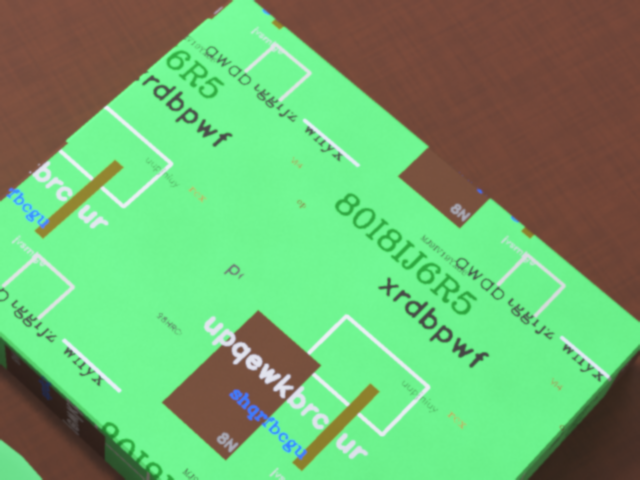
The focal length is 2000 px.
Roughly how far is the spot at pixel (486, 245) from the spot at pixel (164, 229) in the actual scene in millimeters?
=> 88 mm
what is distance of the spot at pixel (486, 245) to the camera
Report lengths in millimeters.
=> 548 mm
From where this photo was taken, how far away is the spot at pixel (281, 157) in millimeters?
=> 553 mm
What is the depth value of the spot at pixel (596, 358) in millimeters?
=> 536 mm
